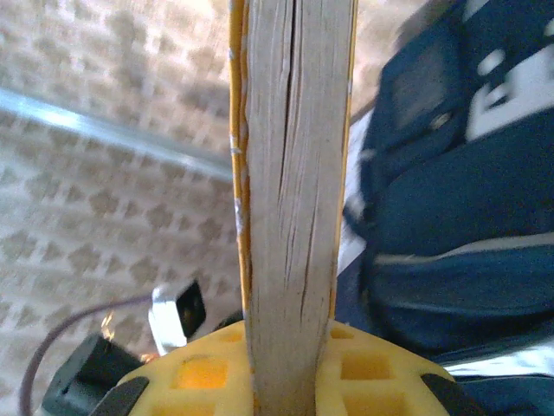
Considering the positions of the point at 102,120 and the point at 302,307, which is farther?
the point at 102,120

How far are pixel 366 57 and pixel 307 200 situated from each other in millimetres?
541

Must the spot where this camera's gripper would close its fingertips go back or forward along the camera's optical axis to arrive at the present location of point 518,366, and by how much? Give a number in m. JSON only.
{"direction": "forward", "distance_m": 0.112}

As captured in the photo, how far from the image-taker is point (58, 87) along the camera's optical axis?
0.74 meters

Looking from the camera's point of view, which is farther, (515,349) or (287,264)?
(515,349)

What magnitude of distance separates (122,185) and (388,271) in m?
0.72

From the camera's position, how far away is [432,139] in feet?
1.23

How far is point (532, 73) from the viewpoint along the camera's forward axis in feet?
0.92

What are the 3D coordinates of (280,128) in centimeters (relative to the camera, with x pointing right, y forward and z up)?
(0.0, 6.0, 1.4)

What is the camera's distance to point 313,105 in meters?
0.06

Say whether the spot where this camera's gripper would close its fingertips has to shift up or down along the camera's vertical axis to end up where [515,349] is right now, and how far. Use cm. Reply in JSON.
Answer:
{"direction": "down", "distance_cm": 4.8}

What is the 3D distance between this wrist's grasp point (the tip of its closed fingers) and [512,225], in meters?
0.23

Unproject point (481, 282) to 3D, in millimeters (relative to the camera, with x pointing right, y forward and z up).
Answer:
(149, 247, -56)

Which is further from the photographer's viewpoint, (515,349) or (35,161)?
(35,161)

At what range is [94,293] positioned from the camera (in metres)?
0.77

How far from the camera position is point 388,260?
37.6 centimetres

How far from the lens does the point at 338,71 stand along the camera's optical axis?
2.40 inches

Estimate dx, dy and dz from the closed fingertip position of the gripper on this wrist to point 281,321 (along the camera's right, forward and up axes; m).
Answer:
(-0.001, -0.026, 0.013)

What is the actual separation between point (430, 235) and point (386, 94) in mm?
238

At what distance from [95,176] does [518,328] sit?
885mm

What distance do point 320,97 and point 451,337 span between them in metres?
0.28

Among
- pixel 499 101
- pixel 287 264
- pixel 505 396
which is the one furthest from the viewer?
pixel 499 101

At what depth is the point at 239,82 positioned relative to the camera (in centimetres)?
5.8

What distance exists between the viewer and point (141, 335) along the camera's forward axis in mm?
790

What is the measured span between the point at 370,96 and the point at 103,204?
2.177ft

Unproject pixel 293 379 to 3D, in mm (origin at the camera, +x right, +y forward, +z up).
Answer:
(3, 71, -36)

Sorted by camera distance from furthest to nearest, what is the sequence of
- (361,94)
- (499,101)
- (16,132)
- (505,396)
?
(16,132) → (361,94) → (499,101) → (505,396)
